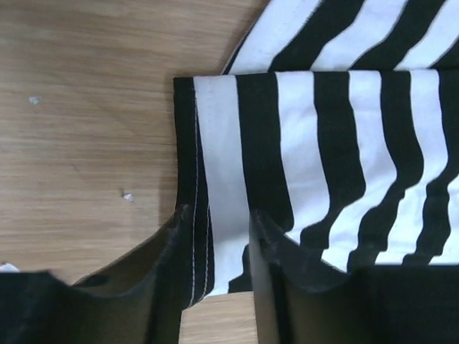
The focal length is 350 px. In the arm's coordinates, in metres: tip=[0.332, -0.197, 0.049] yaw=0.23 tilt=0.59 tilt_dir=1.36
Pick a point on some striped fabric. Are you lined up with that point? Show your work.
Striped fabric: at (366, 133)
Going straight down, the gripper lands at: (207, 191)
Offset right in the picture ~ 0.085 m
Offset up in the picture ~ 0.025 m
Picture right, in the arm's axes = (cos(yaw), sin(yaw)) = (cos(0.23), sin(0.23)) = (0.974, 0.228)
Picture up, in the arm's axes = (-sin(yaw), cos(yaw)) = (-0.228, 0.974)
Move = offset right * picture right + offset up * picture up = 0.085 * (0.974, 0.228) + 0.025 * (-0.228, 0.974) = (0.077, 0.044) m
Target = tip + move = (0.332, -0.197) + (0.077, 0.044) = (0.409, -0.153) m
Length of the move = sqrt(0.077**2 + 0.044**2) = 0.089 m
Lined up (within 0.02 m)? 0.089 >= 0.02, so no
